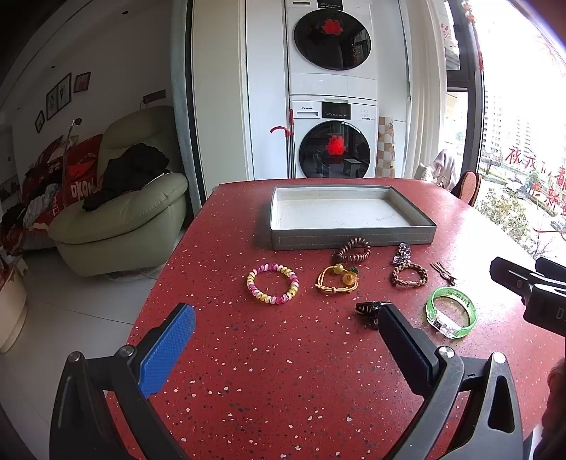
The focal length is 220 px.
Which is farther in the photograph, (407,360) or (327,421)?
(327,421)

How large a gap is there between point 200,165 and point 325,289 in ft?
3.58

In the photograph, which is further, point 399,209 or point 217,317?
point 399,209

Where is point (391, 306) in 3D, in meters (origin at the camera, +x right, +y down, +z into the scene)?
(0.054, 0.033, 0.099)

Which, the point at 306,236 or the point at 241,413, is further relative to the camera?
the point at 306,236

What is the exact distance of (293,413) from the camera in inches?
5.41

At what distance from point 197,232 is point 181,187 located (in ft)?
2.55

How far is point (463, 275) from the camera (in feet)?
0.83

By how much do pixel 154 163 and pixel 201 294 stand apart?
3.957 ft

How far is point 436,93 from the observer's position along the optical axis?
81.7 centimetres

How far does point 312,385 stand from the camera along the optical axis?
6.25 inches

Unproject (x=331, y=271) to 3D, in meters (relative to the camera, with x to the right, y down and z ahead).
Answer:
(0.062, 0.040, 0.287)

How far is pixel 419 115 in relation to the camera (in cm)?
101.5

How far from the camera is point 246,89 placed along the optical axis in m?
1.10

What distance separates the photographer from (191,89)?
2.807 feet

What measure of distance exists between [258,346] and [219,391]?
61 mm

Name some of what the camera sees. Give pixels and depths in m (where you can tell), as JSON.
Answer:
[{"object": "pink-yellow bead bracelet", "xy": [272, 283]}, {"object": "green bangle", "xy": [451, 311]}, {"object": "yellow cord bracelet", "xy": [337, 281]}, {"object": "pale green armchair", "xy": [120, 212], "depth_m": 0.812}, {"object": "charm", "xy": [409, 273], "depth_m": 0.271}, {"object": "brown bead bracelet", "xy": [353, 248]}]

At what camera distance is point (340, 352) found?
0.19 m
